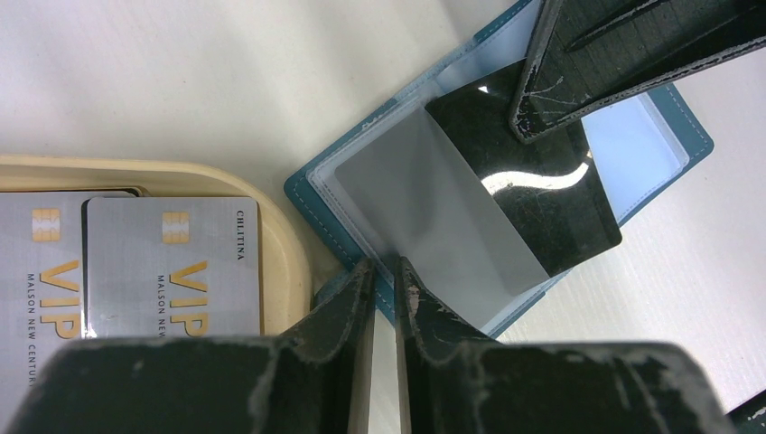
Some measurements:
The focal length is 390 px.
Seen from the reverse side of a transparent slide of this photo, which side of the pale VIP credit card near (171,261) is the glossy black card near (538,176) on: left or right? left
In the camera image, does the pale VIP credit card near (171,261) fail to be on the gripper's right? yes
Assuming grippers parked at each side edge of the image and the closer one picks things up, will the right gripper pick up the tan tray near (166,178)? no
